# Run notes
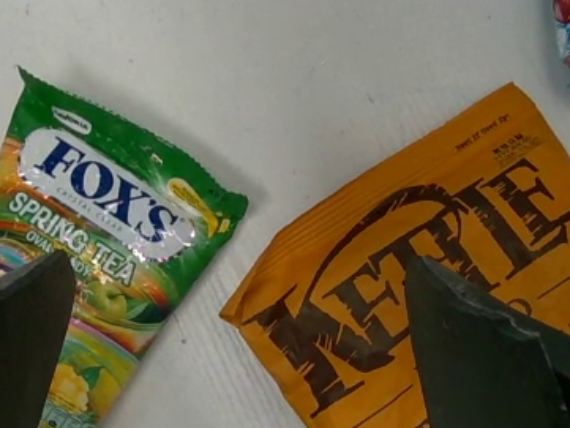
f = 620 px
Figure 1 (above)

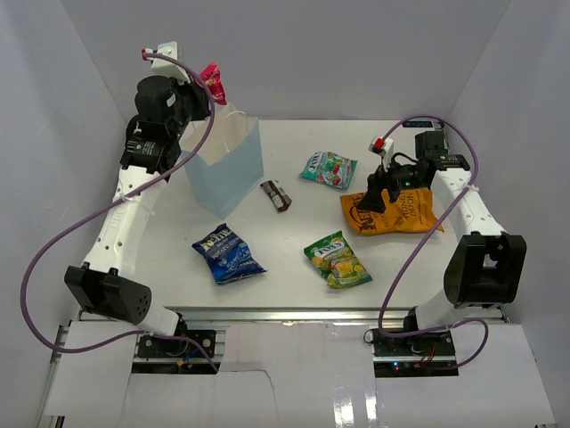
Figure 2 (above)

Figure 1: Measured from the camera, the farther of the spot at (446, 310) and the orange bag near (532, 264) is the orange bag near (532, 264).
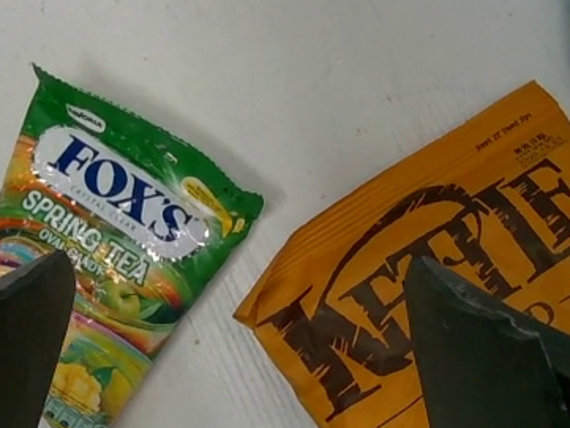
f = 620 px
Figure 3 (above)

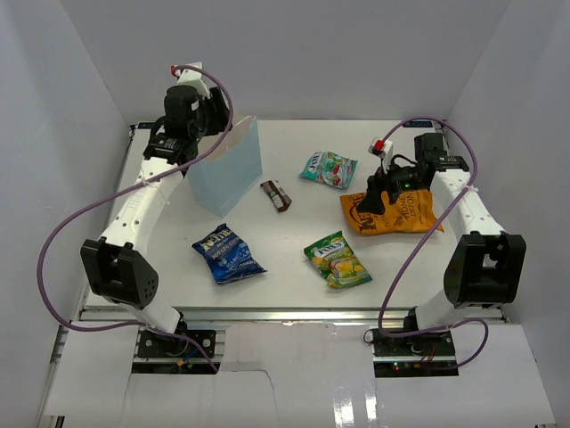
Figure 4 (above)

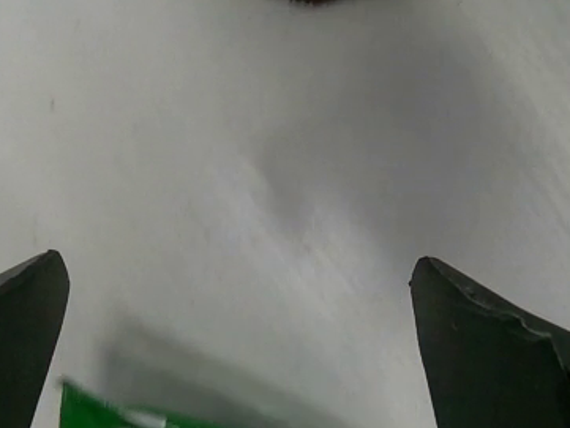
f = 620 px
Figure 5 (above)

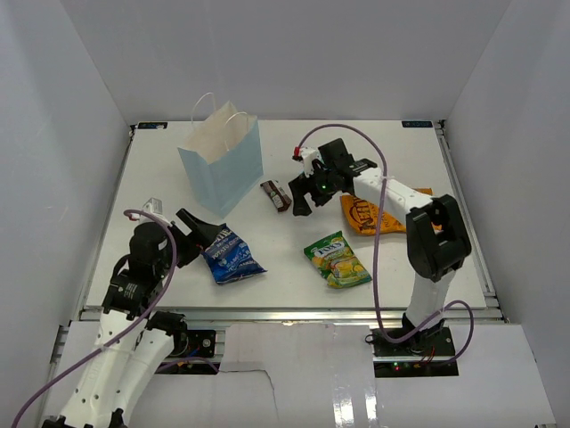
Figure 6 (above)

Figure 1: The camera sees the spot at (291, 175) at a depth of 31 centimeters.
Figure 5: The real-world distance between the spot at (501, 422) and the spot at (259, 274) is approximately 15 centimeters.
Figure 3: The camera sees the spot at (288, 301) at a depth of 26 centimeters.
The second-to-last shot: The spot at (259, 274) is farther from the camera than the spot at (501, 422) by 14 centimeters.
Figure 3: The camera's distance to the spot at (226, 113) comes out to 32 centimeters.
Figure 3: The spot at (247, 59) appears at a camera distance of 32 centimeters.
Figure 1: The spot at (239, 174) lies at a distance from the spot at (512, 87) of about 14 centimeters.
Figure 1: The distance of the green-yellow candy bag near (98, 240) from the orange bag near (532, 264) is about 20 centimeters.
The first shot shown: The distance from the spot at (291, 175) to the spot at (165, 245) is 7 centimeters.
